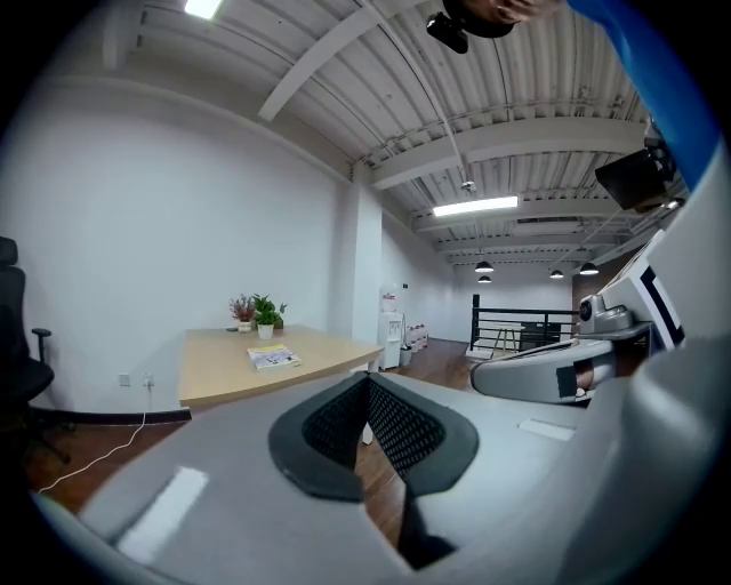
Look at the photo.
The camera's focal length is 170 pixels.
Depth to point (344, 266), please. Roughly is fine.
Depth: 2.1 meters.
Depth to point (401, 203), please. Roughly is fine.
Depth: 3.4 meters.
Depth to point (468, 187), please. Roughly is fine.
Depth: 1.8 meters.
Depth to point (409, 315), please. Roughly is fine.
Depth: 3.7 meters.
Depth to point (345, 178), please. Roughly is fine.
Depth: 2.1 meters.
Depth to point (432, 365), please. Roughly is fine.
Depth: 2.6 meters.
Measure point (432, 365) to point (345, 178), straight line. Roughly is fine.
Roughly 3.1 meters.
